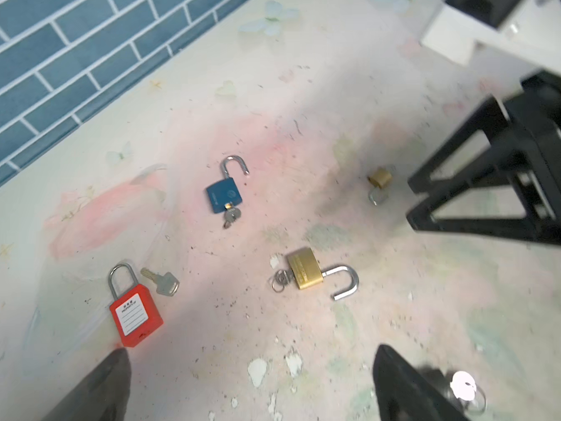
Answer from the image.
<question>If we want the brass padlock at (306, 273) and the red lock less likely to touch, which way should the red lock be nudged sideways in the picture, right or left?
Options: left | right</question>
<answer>left</answer>
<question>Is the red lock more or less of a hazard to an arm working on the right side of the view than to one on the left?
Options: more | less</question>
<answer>less</answer>
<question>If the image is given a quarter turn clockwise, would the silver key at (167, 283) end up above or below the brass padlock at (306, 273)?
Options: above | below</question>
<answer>above</answer>
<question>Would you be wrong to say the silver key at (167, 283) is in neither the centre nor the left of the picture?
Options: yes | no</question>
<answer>yes</answer>
